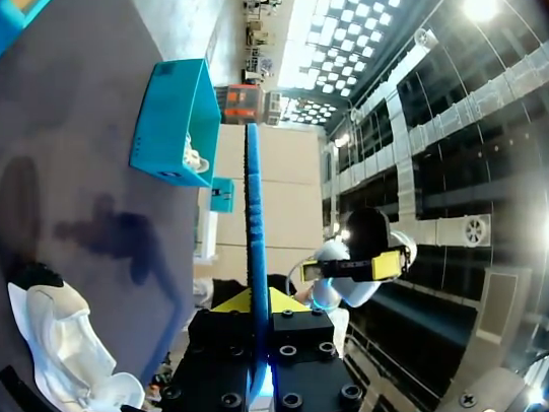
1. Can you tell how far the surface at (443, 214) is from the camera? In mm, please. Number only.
3382
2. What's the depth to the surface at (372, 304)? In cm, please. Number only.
472.2
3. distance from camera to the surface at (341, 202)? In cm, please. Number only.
722.8
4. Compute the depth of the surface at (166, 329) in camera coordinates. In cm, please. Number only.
62.9
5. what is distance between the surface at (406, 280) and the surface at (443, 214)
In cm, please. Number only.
172.6
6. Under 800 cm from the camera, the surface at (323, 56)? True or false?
True
